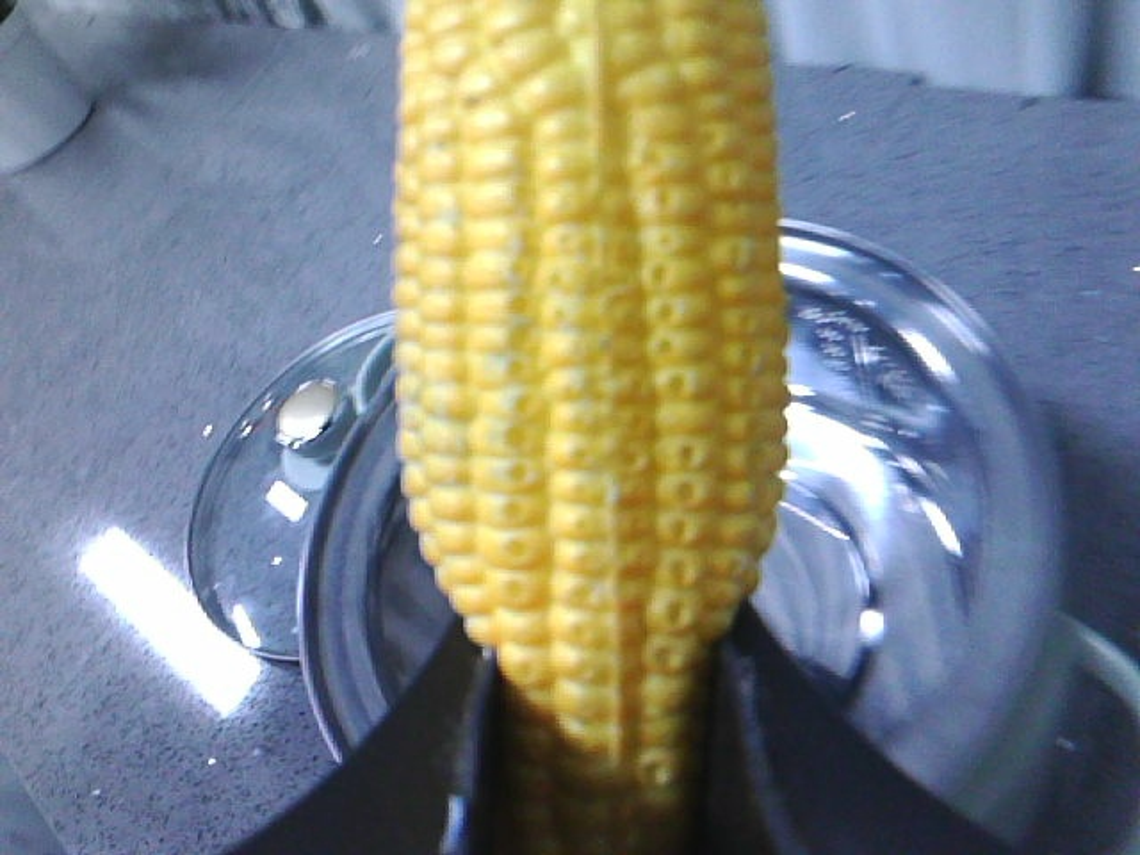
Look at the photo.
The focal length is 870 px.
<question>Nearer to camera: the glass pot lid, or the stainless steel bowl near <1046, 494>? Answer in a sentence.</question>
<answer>Of the glass pot lid and the stainless steel bowl near <1046, 494>, the one in front from the camera's view is the stainless steel bowl.</answer>
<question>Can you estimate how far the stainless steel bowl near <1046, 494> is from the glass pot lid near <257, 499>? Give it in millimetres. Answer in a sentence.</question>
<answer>The estimated distance from the stainless steel bowl near <1046, 494> to the glass pot lid near <257, 499> is 425 millimetres.</answer>
